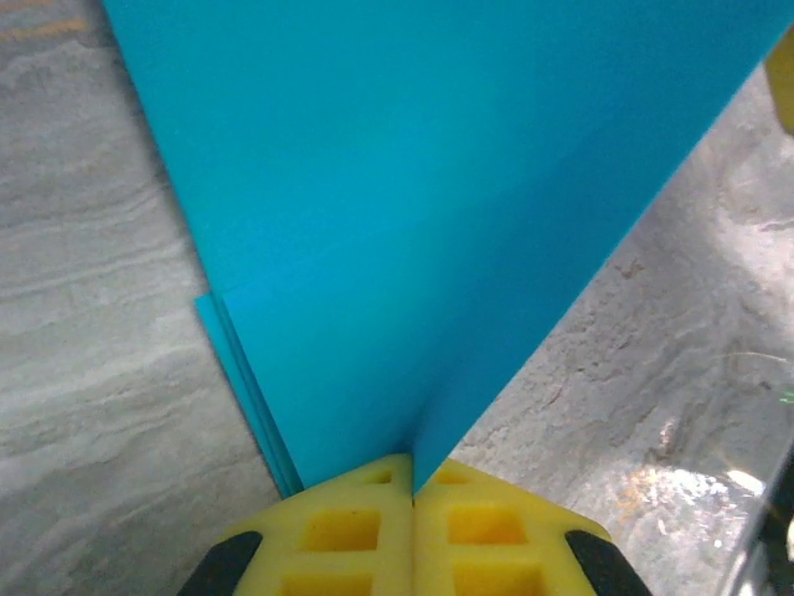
For the fingers to point straight at the blue paper near (406, 179), how much horizontal and vertical travel is needed? Answer in cm. Roughly is fine. Use signs: + is right and up.
=> (0, 5)
Tool tip moves 1.1 cm along its heading. Still short of the blue paper near (406, 179) afterwards?
=> yes
